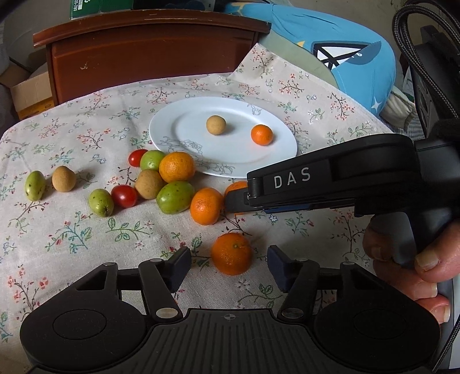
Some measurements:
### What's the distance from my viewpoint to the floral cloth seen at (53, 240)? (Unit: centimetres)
14.5

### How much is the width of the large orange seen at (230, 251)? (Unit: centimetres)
2.9

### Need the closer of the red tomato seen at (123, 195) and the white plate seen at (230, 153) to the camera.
red tomato

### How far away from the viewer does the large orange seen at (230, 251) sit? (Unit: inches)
6.0

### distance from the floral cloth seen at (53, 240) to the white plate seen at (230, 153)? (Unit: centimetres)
22.4

